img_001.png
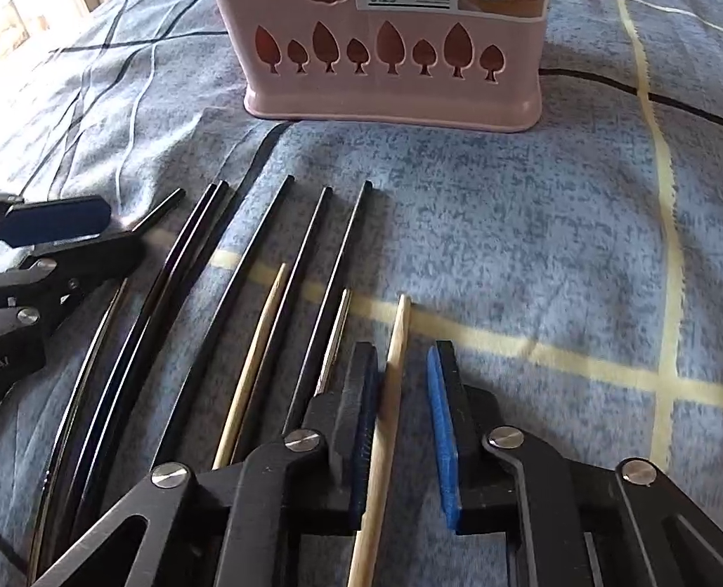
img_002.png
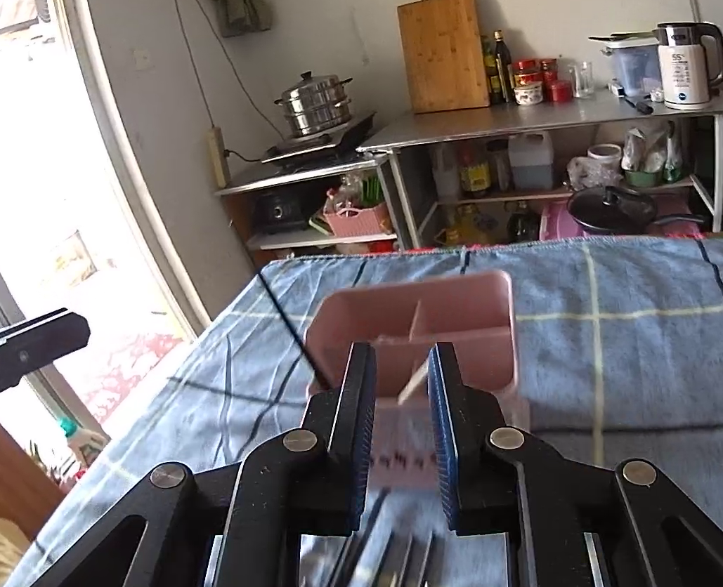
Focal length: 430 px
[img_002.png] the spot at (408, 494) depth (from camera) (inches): 13
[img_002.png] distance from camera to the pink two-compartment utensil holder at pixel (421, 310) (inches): 13
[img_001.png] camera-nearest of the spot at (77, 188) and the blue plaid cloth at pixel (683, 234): blue plaid cloth at pixel (683, 234)
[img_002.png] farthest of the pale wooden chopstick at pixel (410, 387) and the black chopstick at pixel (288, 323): black chopstick
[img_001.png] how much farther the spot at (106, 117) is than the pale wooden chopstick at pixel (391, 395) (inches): 4
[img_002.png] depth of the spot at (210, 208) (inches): 63
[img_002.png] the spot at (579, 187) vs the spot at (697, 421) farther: spot at (579, 187)
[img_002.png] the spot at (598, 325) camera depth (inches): 16
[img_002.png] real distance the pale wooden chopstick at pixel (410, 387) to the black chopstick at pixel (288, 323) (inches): 13
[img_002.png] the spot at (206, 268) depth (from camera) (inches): 63
